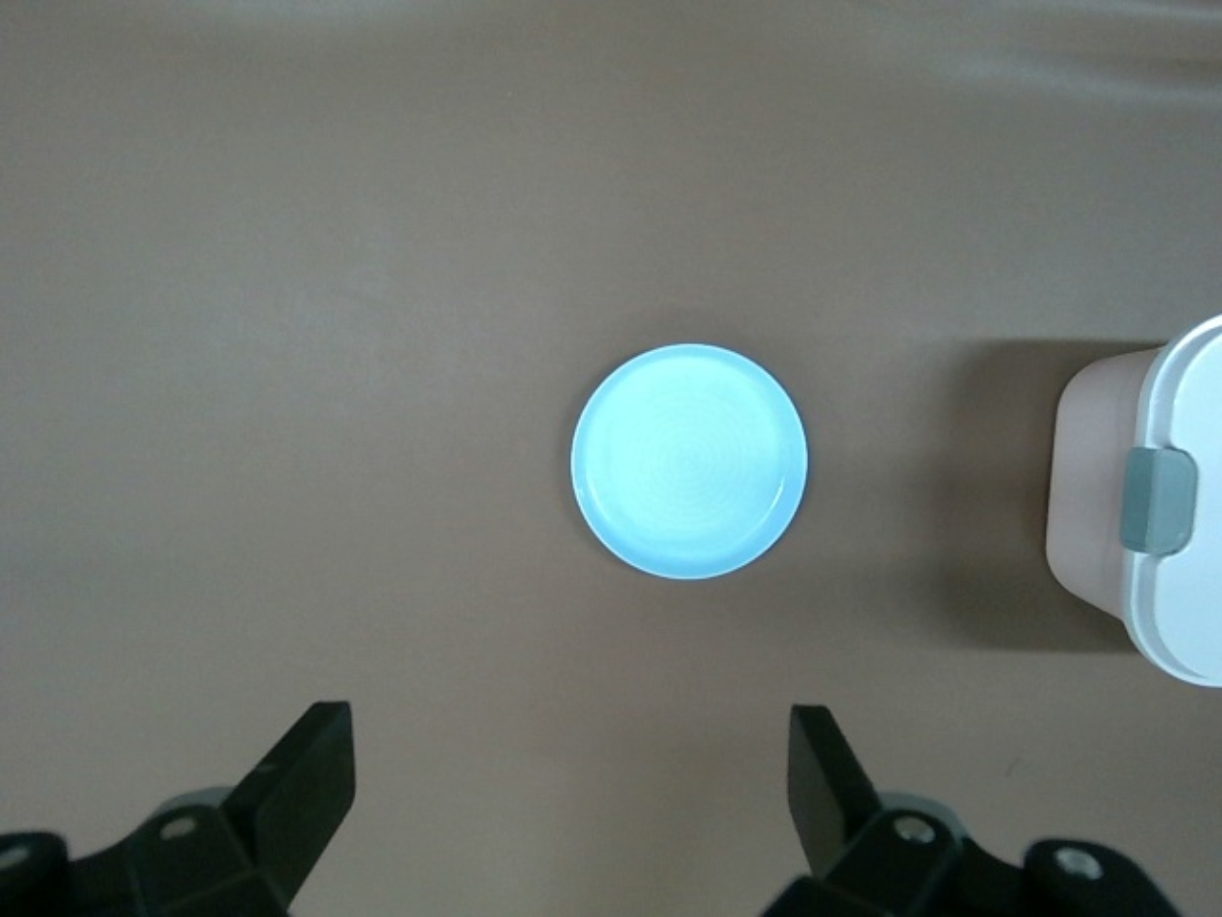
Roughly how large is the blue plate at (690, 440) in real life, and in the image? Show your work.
Physical size ≈ 18.7 cm
Opposite edges: (571, 461), (806, 461)
Size in the image = 806 - 571 = 235 px
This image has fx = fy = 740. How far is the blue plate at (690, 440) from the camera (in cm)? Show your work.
Distance from the camera = focal length * physical size / size in the image = 740 * 18.7 / 235 = 58.9 cm
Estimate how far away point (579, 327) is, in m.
0.59
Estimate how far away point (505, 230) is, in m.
0.58
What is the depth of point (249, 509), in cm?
60.2
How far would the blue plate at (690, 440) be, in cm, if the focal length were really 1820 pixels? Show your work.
Distance from the camera = focal length * physical size / size in the image = 1820 * 18.7 / 235 = 144.8 cm
